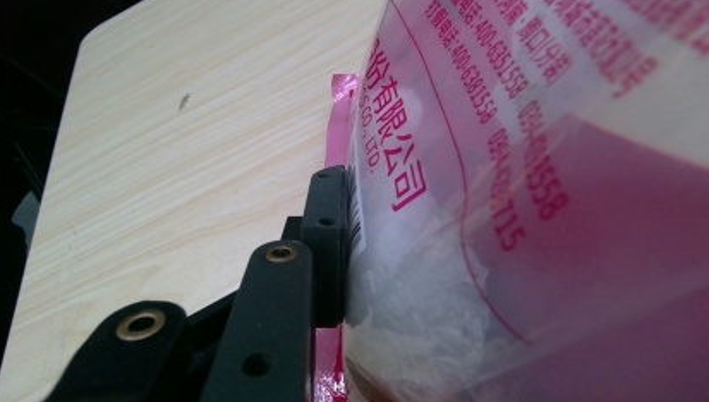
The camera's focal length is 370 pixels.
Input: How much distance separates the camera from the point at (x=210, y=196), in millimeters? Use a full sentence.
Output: Seen from the camera, the point at (x=210, y=196) lies at a depth of 196mm.
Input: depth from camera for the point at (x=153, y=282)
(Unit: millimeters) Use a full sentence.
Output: In this image, the depth of the point at (x=153, y=282) is roughly 179mm.
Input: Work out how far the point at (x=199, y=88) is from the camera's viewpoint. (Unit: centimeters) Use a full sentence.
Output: The camera is separated from the point at (x=199, y=88) by 25.5cm.
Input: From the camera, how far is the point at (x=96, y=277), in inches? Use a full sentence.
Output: In camera coordinates, the point at (x=96, y=277) has a depth of 7.5in.
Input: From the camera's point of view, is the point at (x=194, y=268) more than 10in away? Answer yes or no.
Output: No
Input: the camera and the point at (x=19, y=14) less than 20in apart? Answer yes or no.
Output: No
